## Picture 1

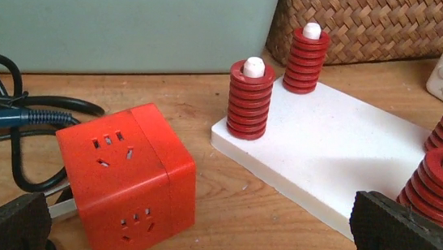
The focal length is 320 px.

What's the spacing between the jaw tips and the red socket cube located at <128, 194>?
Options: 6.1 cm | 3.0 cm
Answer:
6.1 cm
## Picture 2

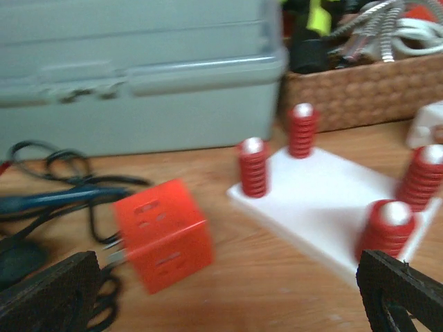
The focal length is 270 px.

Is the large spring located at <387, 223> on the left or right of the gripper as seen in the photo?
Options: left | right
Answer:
right
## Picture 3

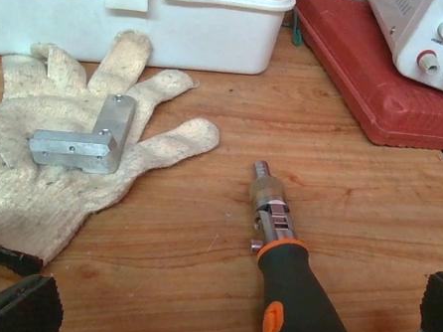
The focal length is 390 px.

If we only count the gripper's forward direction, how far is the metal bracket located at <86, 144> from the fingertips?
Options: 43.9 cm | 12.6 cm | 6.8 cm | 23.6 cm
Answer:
12.6 cm
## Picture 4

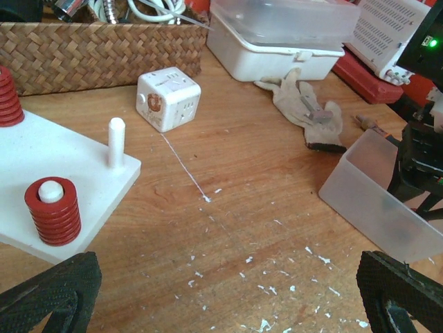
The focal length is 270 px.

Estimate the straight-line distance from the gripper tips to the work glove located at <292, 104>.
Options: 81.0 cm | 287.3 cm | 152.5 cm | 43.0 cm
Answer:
43.0 cm
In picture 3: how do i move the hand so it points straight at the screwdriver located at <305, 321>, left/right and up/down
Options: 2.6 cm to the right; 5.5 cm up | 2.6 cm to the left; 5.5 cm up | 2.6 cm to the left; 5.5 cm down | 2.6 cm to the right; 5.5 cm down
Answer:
2.6 cm to the right; 5.5 cm down
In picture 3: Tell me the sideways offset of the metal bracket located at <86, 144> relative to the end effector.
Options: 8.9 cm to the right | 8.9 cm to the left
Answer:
8.9 cm to the left
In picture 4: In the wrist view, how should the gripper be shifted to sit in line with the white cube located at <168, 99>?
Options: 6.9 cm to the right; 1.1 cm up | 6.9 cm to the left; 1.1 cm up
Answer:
6.9 cm to the left; 1.1 cm up
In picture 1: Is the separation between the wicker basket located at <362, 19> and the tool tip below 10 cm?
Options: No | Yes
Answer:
No
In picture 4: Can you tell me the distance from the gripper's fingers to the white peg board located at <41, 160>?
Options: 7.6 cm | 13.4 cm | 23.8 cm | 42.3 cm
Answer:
23.8 cm
